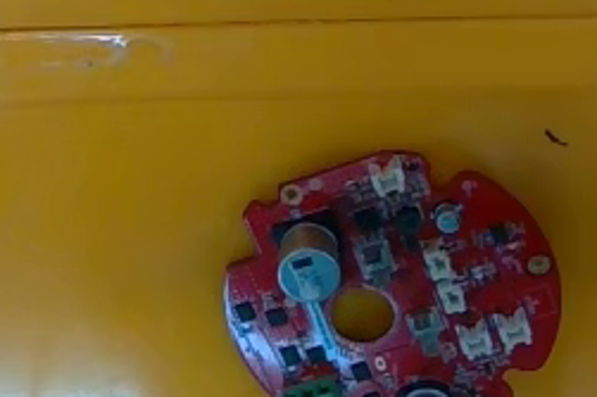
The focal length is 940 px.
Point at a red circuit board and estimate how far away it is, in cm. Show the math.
Location: (464, 284)
Opposite edges: (238, 347), (548, 247)
Size in the image = √((548 − 238)² + (347 − 247)²) = 326 px
True size ≈ 9.0 cm
Distance = focal length × true size ÷ size in the image = 940 × 9.0 ÷ 326 = 26.0 cm
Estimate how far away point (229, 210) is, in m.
0.258
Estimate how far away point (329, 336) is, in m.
0.263
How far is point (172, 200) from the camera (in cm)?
25.6
